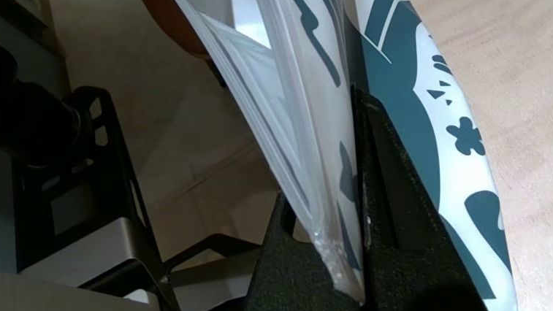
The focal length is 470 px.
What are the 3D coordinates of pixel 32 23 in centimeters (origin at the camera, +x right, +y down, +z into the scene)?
(-90.7, -49.5, 176.0)

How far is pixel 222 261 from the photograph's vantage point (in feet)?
2.914

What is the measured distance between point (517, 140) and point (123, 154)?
49.3 cm

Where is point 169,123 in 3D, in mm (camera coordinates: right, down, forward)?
(-324, -104, 1456)

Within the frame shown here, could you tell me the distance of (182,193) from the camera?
1.319 meters

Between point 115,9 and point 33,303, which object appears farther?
point 115,9

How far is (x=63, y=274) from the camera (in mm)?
535

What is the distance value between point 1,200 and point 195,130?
51.4 centimetres

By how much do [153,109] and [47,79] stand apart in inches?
17.64

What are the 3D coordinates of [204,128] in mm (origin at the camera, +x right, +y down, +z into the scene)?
(-209, -82, 1390)

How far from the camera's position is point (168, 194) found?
4.394 ft

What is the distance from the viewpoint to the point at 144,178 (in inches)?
55.32

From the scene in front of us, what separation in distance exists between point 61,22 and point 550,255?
2.134 meters

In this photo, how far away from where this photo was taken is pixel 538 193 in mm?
212

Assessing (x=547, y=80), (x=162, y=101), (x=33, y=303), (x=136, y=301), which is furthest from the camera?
(x=162, y=101)

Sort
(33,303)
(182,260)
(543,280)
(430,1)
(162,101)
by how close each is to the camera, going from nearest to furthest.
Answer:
(543,280) < (430,1) < (33,303) < (182,260) < (162,101)

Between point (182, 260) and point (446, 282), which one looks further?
point (182, 260)

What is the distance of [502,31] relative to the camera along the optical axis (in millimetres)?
251

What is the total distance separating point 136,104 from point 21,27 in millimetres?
552

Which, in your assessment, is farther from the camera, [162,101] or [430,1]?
[162,101]

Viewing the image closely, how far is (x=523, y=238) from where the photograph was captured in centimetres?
20.8

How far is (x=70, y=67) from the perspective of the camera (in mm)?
1809

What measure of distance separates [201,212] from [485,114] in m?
1.087
